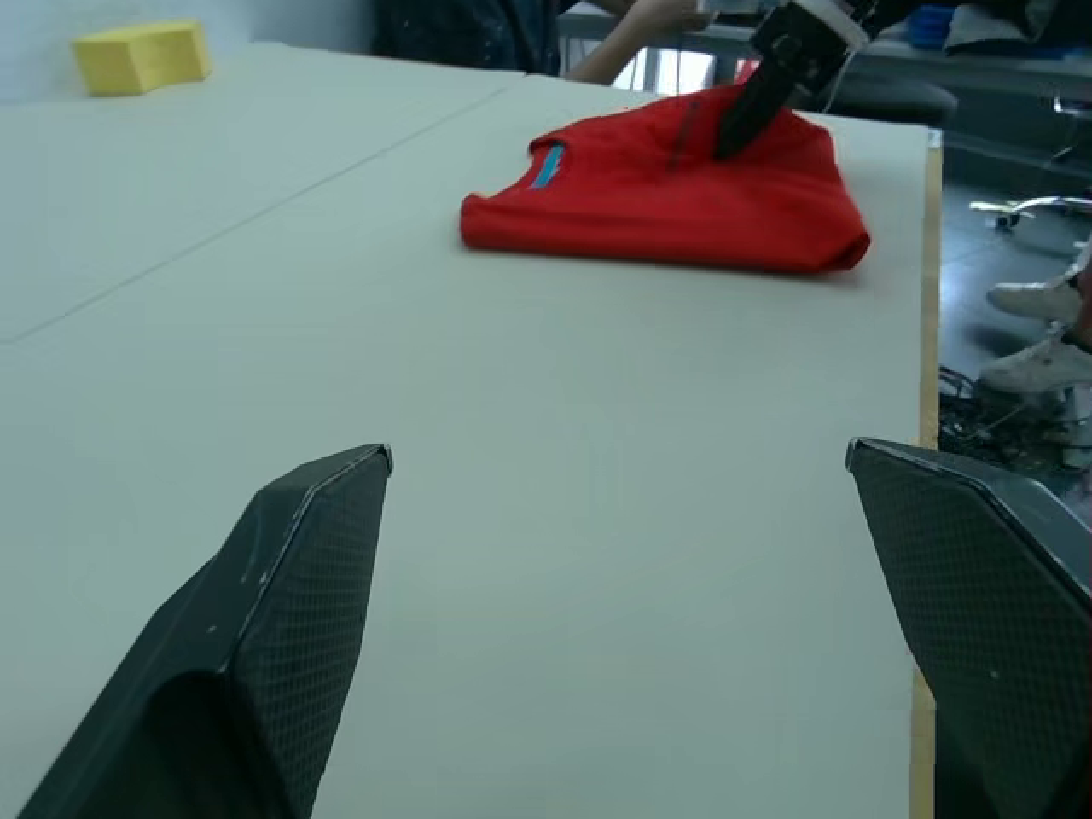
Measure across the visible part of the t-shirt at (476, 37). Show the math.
Physical size ≈ 26.4 cm
Edge pixels: (376, 37), (557, 37)
Size in pixels = 557 - 376 = 181 px
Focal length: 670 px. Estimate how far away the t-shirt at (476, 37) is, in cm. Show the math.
Depth = focal length · physical size / size in pixels = 670 · 26.4 / 181 = 97.7 cm
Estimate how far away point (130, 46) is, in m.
0.624
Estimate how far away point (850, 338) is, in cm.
31.3
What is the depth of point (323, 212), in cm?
40.6
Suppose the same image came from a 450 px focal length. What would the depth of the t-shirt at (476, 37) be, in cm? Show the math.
Depth = focal length · physical size / size in pixels = 450 · 26.4 / 181 = 65.6 cm
